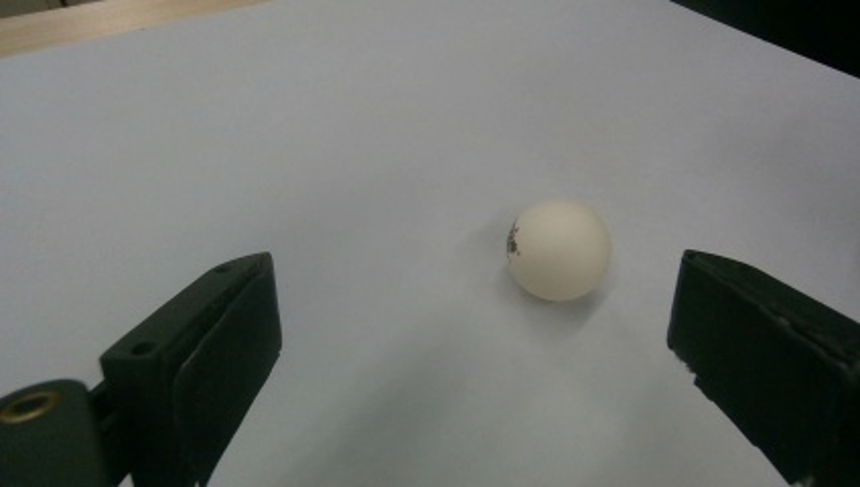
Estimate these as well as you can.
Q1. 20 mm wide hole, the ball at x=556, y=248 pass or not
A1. nope

